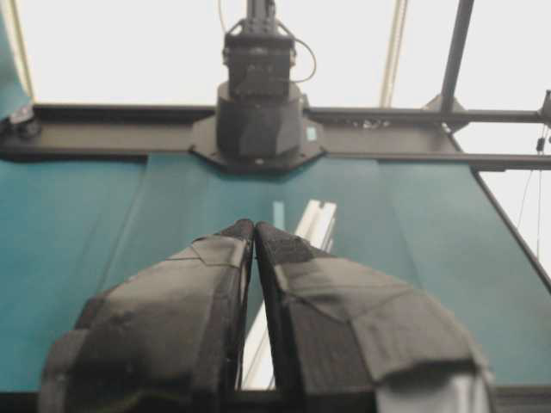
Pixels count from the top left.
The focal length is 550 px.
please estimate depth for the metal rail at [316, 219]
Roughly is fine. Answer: Maybe 620 mm.
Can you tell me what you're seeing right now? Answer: I see my dark gripper fingers in front of a teal surface with long pale strips lying on it, and a black machine base mounted on a dark frame at the far side.
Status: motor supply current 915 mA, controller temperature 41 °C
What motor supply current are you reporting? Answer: 915 mA
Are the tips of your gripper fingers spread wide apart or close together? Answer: The tips are close together.
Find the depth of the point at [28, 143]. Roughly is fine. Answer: About 838 mm.
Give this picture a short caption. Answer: Dark gripper above a teal work surface
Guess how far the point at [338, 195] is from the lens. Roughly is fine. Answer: 711 mm, roughly.
